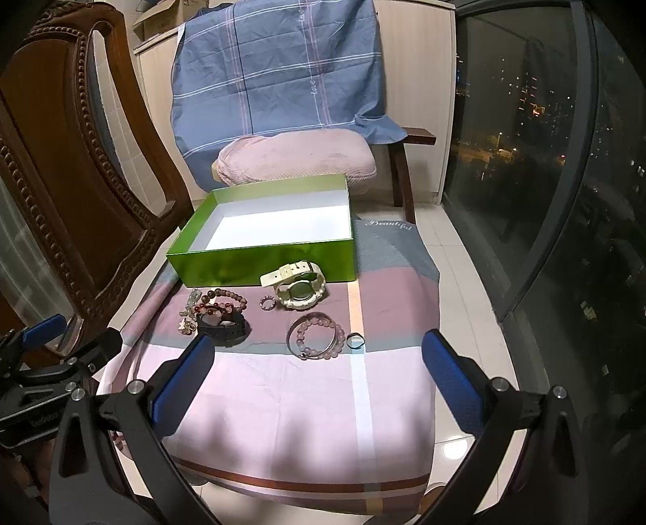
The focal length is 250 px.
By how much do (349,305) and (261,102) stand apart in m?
0.972

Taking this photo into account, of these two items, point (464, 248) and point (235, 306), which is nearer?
point (235, 306)

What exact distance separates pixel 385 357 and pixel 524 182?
771 mm

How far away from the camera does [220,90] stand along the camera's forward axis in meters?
0.827

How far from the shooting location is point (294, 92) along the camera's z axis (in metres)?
0.866

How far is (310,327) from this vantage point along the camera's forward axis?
0.295 meters

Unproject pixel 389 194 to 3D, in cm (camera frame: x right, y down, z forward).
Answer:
(36.9, -35.7, 124.5)

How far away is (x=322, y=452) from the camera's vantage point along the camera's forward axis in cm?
18.5

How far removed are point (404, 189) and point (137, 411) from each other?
103.3cm

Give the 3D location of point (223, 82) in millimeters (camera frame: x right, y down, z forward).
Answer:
(-415, -776, 809)

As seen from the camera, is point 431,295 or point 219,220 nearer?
point 431,295

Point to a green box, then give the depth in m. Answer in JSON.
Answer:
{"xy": [262, 258], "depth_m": 0.315}

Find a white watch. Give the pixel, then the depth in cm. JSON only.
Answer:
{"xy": [297, 287], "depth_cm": 30.0}

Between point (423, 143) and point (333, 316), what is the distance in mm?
841

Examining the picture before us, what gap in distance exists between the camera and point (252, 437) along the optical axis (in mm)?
198

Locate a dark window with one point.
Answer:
[544,162]

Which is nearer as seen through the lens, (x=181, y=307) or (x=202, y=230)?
(x=181, y=307)

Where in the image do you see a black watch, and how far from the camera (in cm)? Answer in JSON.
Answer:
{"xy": [222, 325], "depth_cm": 27.7}

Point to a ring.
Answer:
[356,342]

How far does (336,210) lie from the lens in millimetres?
467

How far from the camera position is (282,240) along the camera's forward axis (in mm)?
426

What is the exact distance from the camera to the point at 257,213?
19.58 inches

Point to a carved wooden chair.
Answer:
(61, 169)
